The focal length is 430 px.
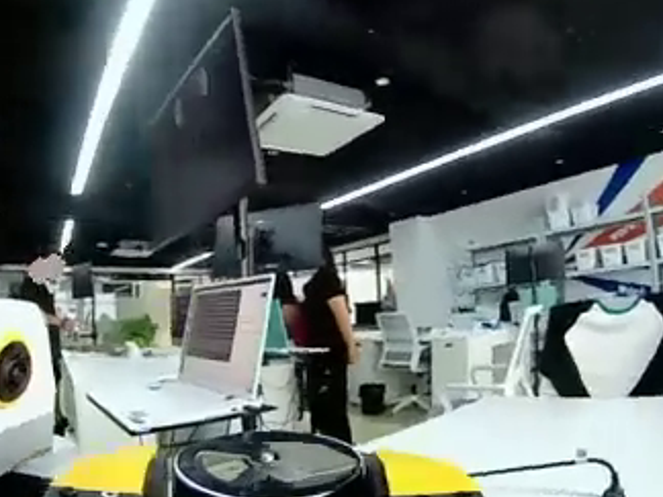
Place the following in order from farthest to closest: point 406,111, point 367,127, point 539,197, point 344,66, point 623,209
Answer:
point 539,197 > point 623,209 > point 406,111 > point 367,127 > point 344,66

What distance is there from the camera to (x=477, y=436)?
80.5cm

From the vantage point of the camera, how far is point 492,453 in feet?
2.278

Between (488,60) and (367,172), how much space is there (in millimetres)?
2328

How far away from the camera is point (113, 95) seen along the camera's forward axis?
8.304ft

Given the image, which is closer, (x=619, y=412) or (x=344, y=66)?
(x=619, y=412)

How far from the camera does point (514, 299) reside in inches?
194.48

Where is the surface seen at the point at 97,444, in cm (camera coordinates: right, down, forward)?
(-112.5, 98.0, 173.8)

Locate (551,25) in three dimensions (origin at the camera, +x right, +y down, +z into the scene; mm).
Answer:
(1700, -1636, 2605)

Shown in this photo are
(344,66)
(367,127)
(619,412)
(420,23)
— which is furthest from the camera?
(367,127)

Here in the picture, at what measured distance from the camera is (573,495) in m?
0.451

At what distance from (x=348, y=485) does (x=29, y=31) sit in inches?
126.55

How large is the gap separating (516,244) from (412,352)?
102.03 inches

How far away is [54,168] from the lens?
4.058m

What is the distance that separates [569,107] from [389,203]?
3.140 metres

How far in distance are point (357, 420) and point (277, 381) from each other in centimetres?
184.7

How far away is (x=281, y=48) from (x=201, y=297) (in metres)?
2.471

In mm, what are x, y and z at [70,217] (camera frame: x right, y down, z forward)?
(-3570, -453, 5167)

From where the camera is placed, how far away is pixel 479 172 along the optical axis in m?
5.468

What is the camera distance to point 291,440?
114 mm

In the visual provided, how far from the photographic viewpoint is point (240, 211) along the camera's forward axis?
969 mm

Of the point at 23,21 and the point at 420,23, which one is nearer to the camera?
the point at 23,21

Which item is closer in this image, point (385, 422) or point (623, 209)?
point (385, 422)
